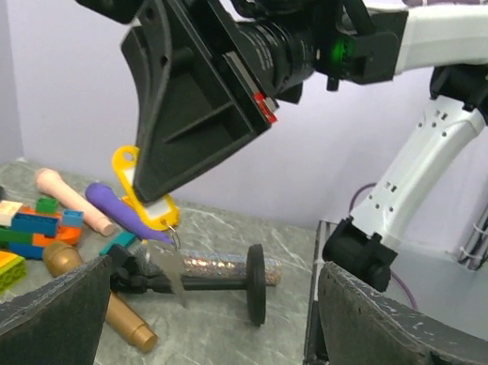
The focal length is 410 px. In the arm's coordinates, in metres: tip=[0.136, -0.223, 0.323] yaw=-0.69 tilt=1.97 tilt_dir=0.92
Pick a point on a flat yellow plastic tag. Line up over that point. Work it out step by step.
Flat yellow plastic tag: pixel (155, 217)
Spot straight below the gripper: below the image
Offset right in the image: about -0.031 m
Offset up in the image: about 0.065 m
Image right, in the arm's axes = (cos(yaw), sin(yaw)) = (cos(-0.69), sin(-0.69)) = (0.771, -0.637)
Image up, in the arm's axes = (-sin(yaw), cos(yaw)) = (0.637, 0.771)
Move = offset right * image right + offset up * image up = -0.031 * (0.771, -0.637) + 0.065 * (0.637, 0.771) = (0.018, 0.070) m
Goal = tip + move = (0.136, -0.223) + (0.018, 0.070) = (0.154, -0.153) m
Distance to move = sqrt(0.018^2 + 0.070^2) = 0.072 m
Already lined up (within 0.02 m)? 0.072 >= 0.02, so no
